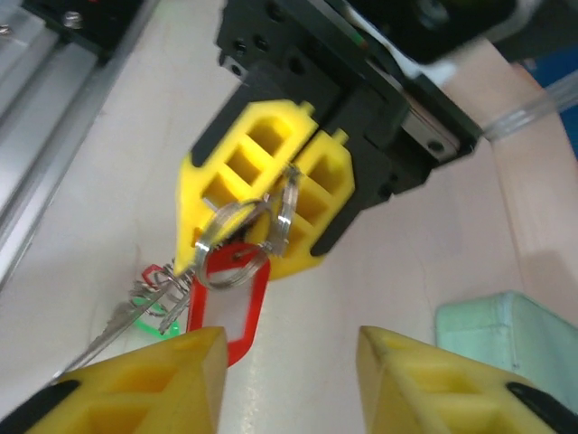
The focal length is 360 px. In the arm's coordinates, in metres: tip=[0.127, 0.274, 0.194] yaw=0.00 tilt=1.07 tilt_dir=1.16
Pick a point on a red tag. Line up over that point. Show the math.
Red tag: at (231, 303)
Where the gripper would land: (121, 372)
Offset right in the picture ≈ -0.014 m, after correcting for the viewing angle (in raw pixels, the point is right of the landing spot)
Offset up in the picture ≈ 0.010 m
Picture right, in the arm's axes = (cos(yaw), sin(yaw)) = (cos(0.00), sin(0.00)) = (1.000, 0.000)
Picture up, in the arm's axes = (-sin(yaw), cos(yaw)) = (0.000, 1.000)
Move = offset right * picture right + offset up * picture up = -0.014 * (1.000, 0.000) + 0.010 * (0.000, 1.000) = (-0.014, 0.010) m
Goal = tip + move = (0.127, 0.274) + (-0.014, 0.010) = (0.113, 0.284) m
Distance to move = sqrt((-0.014)^2 + 0.010^2) = 0.017 m
Lined up before the move (within 0.02 m)? 0.017 < 0.02, so yes
